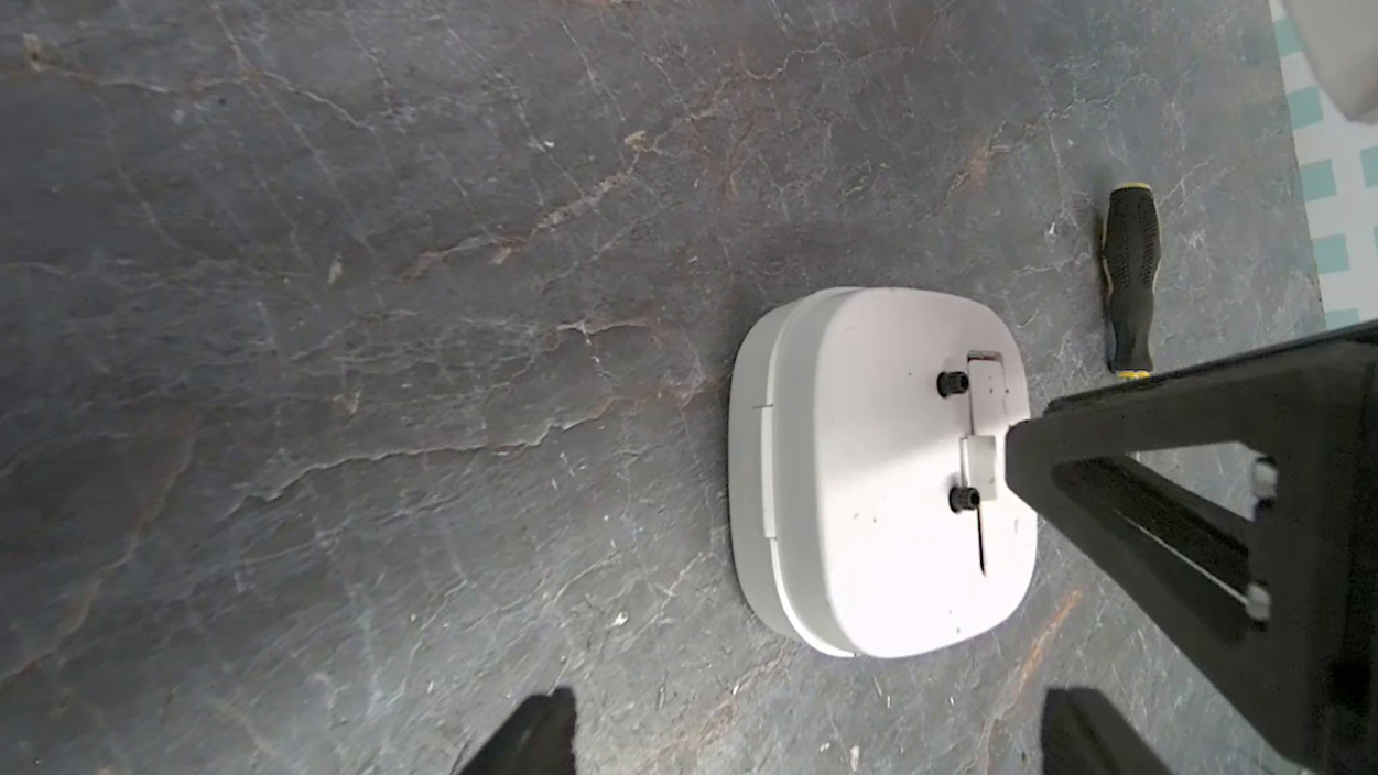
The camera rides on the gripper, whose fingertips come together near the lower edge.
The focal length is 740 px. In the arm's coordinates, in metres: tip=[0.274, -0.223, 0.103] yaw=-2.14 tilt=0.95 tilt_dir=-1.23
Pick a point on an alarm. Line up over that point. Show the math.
Alarm: pixel (852, 505)
Where the gripper would land: (531, 643)
Gap right in the picture ≈ 0.063 m
Gap up in the picture ≈ 0.027 m
Picture right, in the arm's axes = (cos(yaw), sin(yaw)) = (cos(-2.14), sin(-2.14)) = (-0.539, -0.842)
Picture up, in the arm's axes = (-sin(yaw), cos(yaw)) = (0.842, -0.539)
Move = gap right × picture right + gap up × picture up = 0.063 × (-0.539, -0.842) + 0.027 × (0.842, -0.539) = (-0.011, -0.068) m
Goal = tip + move = (0.274, -0.223) + (-0.011, -0.068) = (0.263, -0.291) m
Length of the move = √((-0.011)² + (-0.068)²) = 0.069 m
Already lined up (within 0.02 m)? 0.069 ≥ 0.02, so no
